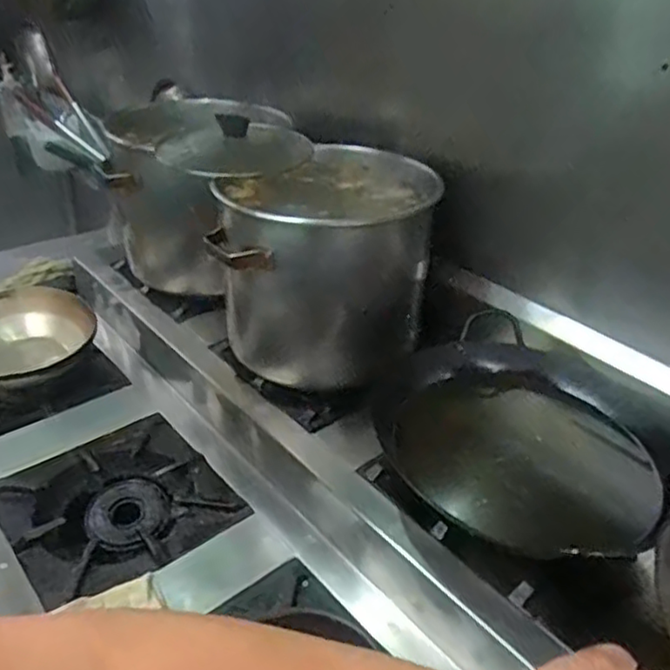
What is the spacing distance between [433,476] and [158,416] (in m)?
0.551

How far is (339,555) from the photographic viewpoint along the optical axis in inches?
39.01

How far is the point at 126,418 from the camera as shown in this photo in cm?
132.1

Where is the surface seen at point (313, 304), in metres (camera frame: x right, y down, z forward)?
(-0.038, -0.054, 1.175)

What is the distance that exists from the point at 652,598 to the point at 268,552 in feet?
1.779

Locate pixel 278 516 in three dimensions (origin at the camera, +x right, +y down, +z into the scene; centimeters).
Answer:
(-9.3, 30.1, 108.6)

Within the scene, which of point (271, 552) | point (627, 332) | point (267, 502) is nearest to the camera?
point (271, 552)

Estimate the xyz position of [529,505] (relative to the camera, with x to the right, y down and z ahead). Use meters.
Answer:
(0.344, 0.301, 1.160)

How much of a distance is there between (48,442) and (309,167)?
0.739 m

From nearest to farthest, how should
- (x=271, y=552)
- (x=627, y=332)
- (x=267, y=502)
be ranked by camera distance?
(x=271, y=552) < (x=267, y=502) < (x=627, y=332)

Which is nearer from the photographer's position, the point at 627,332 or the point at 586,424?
the point at 586,424

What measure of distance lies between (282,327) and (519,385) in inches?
17.30

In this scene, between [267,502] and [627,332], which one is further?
[627,332]

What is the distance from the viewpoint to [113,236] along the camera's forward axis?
184.0cm

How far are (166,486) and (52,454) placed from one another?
9.39 inches

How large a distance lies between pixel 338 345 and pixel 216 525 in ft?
1.258

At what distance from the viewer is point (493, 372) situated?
44.46 inches

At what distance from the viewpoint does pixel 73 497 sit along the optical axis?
1144 mm

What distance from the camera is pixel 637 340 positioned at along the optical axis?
134.6 cm

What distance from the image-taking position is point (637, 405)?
1039 mm

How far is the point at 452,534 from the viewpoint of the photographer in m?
0.898

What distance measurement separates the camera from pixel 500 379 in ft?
3.712

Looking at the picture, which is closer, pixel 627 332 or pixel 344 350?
pixel 344 350
